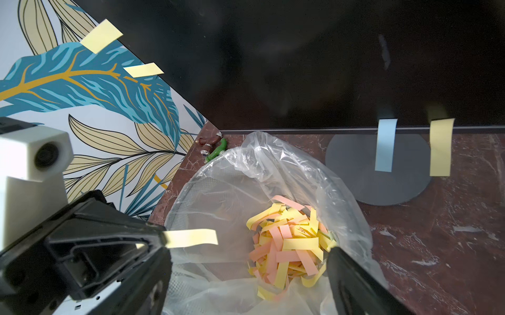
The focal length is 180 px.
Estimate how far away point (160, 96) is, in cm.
64.0
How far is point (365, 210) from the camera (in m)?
0.375
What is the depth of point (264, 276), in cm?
34.6
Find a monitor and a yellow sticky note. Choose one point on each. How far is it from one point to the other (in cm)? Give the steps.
Monitor: pixel (328, 54), depth ≈ 17.6 cm
Yellow sticky note: pixel (191, 237), depth ≈ 15.9 cm
Difference in the image plane ≈ 20.8 cm
Depth difference = 17.6 - 15.9 = 1.7 cm
Total distance = sqrt(difference in the image plane^2 + depth difference^2) = sqrt(20.8^2 + 1.7^2) = 20.9 cm
